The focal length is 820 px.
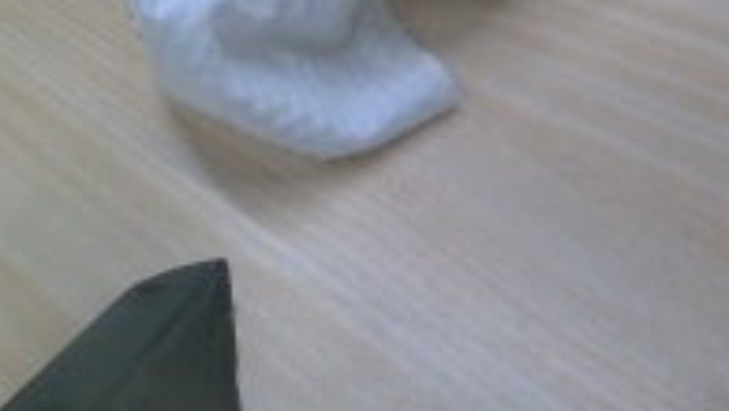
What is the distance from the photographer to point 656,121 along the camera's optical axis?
147mm

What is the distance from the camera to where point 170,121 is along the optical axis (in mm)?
175

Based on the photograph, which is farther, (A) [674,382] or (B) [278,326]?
(B) [278,326]

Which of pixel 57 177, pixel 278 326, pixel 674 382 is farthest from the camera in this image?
pixel 57 177

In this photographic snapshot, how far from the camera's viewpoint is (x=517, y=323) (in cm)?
13.0

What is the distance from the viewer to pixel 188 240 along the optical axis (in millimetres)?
155

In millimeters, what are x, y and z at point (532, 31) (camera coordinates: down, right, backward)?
(-36, 35, -167)

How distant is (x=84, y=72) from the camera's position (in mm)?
189

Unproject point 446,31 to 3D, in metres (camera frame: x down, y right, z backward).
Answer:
(-0.036, 0.018, -0.172)

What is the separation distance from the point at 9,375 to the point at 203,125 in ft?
0.197

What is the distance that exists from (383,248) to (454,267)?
14 mm

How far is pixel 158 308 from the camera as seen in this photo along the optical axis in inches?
3.31

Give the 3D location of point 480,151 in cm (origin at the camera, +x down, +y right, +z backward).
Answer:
(-1.0, 2.2, -15.2)

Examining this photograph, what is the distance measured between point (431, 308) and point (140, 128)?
0.253 ft

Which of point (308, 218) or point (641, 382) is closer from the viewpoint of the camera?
point (641, 382)

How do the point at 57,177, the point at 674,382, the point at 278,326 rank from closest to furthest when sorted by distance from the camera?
1. the point at 674,382
2. the point at 278,326
3. the point at 57,177

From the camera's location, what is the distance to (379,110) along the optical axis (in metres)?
0.156

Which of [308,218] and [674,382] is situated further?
[308,218]

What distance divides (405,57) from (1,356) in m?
0.094

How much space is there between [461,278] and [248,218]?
0.043 m

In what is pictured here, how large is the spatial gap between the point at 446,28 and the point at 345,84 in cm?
2.8

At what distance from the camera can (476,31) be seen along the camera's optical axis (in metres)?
0.171

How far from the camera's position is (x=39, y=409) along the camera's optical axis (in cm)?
6.7
